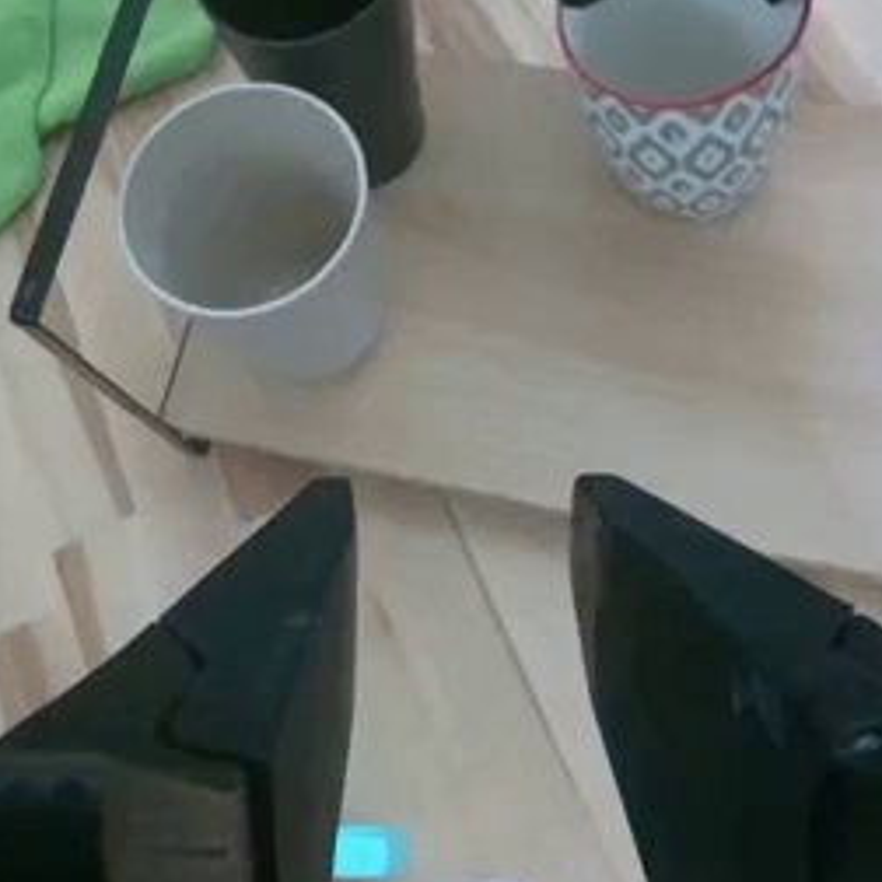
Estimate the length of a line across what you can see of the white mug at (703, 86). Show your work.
Real span ≈ 7.9 cm
Edges: (570, 64), (791, 101)
Apparent span = √((791 − 570)² + (101 − 64)²) = 224 px
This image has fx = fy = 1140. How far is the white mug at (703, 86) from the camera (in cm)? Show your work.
Depth = focal length × real span / apparent span = 1140 × 7.9 / 224 = 40.2 cm
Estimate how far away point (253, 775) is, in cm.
5.6
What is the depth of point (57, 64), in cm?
61.2
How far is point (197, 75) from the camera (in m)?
0.61
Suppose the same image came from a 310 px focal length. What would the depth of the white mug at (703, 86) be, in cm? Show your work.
Depth = focal length × real span / apparent span = 310 × 7.9 / 224 = 10.9 cm
